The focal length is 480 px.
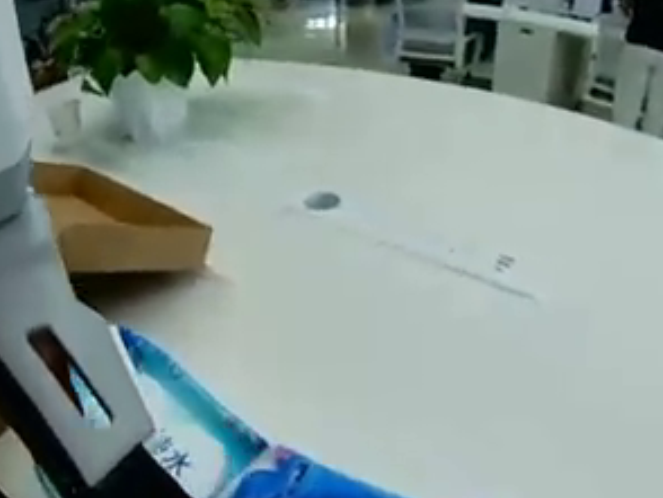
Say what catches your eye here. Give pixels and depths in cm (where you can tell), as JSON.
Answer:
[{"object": "soft blue packet", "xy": [215, 463], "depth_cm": 23.0}, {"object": "brown box", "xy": [113, 221]}]

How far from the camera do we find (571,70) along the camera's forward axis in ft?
9.091

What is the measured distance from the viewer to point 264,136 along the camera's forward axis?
2.428 feet

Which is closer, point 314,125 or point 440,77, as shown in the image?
point 314,125

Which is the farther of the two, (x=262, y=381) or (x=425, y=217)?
(x=425, y=217)

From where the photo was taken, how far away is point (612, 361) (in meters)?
0.302

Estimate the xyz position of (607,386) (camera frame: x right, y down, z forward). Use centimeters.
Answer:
(19.1, 9.6, 28.4)

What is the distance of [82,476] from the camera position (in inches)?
3.15

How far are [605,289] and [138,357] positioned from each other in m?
0.382

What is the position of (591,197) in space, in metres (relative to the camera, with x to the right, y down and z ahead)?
(0.316, -0.069, 0.523)

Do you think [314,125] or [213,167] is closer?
[213,167]

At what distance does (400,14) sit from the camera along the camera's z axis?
3.066 meters

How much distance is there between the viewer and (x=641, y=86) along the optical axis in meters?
2.075

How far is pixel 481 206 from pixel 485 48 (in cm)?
303.0

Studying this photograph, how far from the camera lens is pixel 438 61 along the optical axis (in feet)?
9.994

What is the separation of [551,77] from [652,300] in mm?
2798

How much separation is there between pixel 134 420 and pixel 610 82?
3.034 metres

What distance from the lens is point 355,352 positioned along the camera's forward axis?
1.105ft
